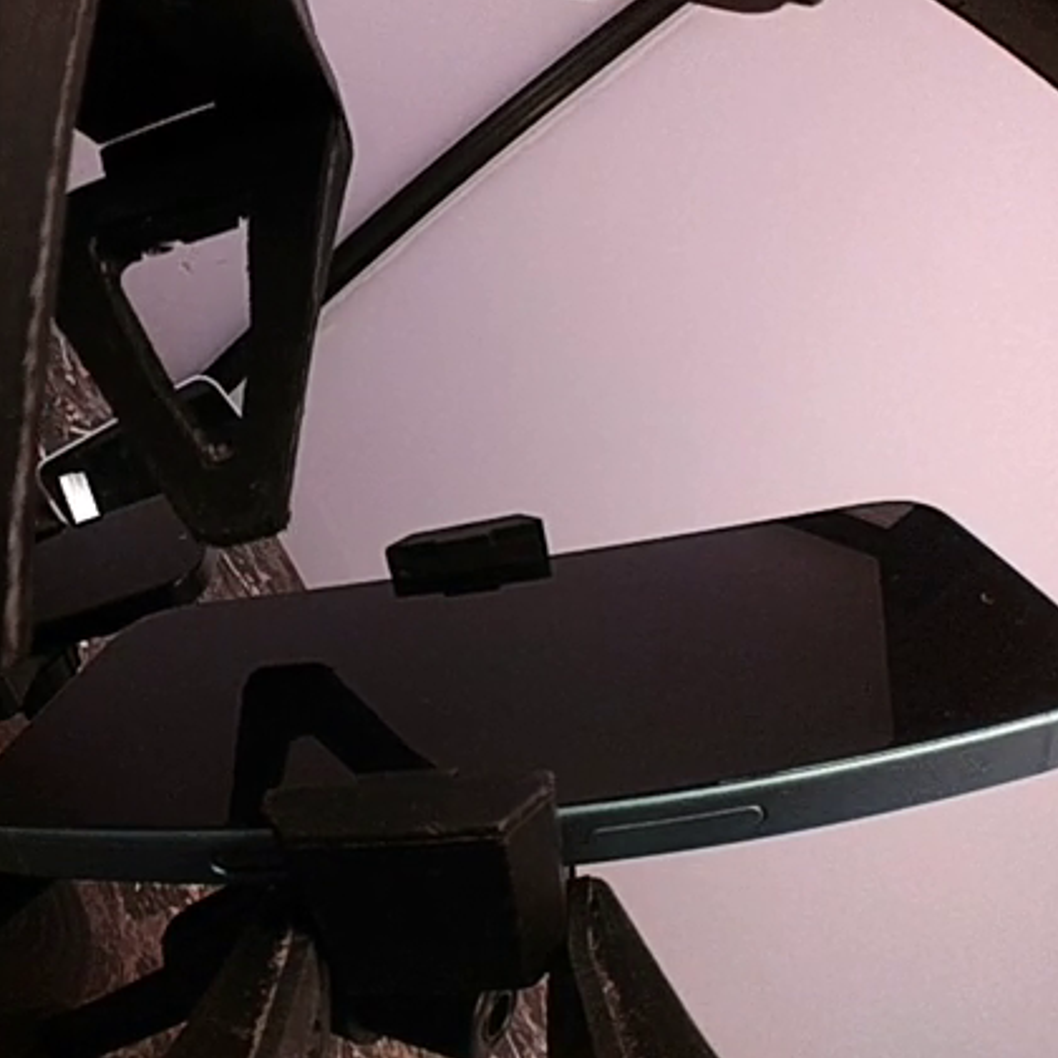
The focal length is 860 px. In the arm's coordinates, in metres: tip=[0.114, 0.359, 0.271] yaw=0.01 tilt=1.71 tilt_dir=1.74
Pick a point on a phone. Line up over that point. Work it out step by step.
Phone: pixel (797, 673)
Going straight down, the gripper lands at: (438, 918)
Gap right in the picture ~ 0.004 m
Gap up in the picture ~ 0.004 m
Picture right, in the arm's axes = (cos(yaw), sin(yaw)) = (cos(0.01), sin(0.01)) = (1.000, 0.010)
Picture up, in the arm's axes = (-sin(yaw), cos(yaw)) = (-0.010, 1.000)
Move = gap right * picture right + gap up * picture up = 0.004 * (1.000, 0.010) + 0.004 * (-0.010, 1.000) = (0.004, 0.004) m
Goal = tip + move = (0.114, 0.359) + (0.004, 0.004) = (0.118, 0.363) m
Length of the move = sqrt(0.004**2 + 0.004**2) = 0.006 m
Lined up to begin with (within 0.02 m)? 0.006 < 0.02, so yes
